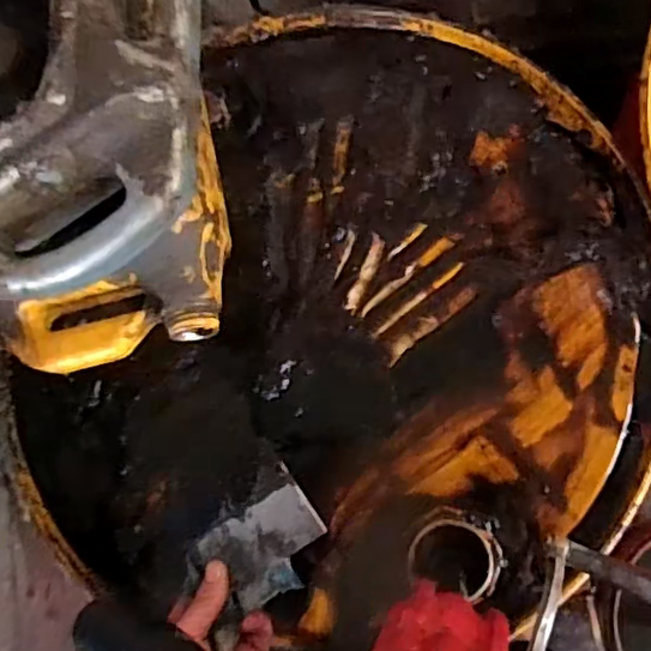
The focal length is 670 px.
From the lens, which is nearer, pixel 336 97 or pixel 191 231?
pixel 191 231

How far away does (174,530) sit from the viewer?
552mm

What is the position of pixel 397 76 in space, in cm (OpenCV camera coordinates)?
(6.9, -21.2, 60.9)

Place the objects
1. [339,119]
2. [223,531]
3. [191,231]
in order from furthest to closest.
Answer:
[339,119] > [191,231] > [223,531]

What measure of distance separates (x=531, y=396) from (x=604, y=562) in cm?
15.0

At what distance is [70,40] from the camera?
0.439 meters

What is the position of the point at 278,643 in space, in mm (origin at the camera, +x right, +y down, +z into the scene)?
(-34, 261, 532)

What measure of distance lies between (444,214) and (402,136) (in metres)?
0.079

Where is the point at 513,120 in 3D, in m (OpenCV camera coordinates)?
(0.167, -0.172, 0.582)

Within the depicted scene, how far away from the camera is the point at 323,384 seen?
0.561 m

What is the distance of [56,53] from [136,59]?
0.043 metres

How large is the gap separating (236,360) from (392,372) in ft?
0.425

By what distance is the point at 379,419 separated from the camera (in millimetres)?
546

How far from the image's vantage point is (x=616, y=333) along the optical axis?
0.526m

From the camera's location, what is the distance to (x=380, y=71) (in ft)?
2.013

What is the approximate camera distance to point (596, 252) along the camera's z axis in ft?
1.786

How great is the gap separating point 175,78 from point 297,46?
0.699ft

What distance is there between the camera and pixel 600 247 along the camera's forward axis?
0.544m

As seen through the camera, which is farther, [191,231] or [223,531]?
[191,231]

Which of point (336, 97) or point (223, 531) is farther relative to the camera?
point (336, 97)

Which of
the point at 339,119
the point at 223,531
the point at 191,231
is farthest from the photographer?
the point at 339,119

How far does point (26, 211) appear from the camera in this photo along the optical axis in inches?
18.05

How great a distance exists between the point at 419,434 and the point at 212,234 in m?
0.223
